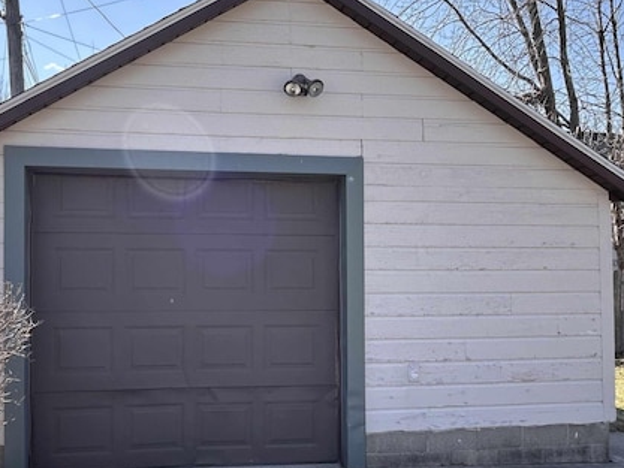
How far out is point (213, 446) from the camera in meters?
5.50

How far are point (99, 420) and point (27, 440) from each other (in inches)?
23.0

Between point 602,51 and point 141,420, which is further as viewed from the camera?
point 602,51

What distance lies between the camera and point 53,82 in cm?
506

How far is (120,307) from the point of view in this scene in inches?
212

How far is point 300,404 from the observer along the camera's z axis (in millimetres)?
5690

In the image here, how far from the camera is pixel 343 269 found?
5.77m

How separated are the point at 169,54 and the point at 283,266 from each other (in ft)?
6.81

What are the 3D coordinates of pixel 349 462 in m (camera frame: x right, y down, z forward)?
(0.32, 1.99, 5.52)

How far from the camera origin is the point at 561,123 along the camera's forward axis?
45.7 ft

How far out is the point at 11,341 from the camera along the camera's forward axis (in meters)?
4.37

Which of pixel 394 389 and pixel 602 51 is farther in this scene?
pixel 602 51

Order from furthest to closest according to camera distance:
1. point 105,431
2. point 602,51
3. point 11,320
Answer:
point 602,51 > point 105,431 > point 11,320

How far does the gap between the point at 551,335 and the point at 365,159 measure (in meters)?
2.35

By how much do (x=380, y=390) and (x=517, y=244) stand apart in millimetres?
1832

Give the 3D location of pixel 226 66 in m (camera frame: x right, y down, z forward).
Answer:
(-0.74, -1.45, 5.64)

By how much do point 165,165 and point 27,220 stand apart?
1.22 m

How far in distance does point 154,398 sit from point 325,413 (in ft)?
4.98

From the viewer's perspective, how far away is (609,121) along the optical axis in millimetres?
15024

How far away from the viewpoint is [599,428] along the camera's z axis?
6.12 metres

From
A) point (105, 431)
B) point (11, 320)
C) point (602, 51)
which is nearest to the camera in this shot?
point (11, 320)

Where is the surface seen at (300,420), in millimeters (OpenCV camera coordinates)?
(-108, 1669, 5678)

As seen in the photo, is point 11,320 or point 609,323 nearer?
point 11,320
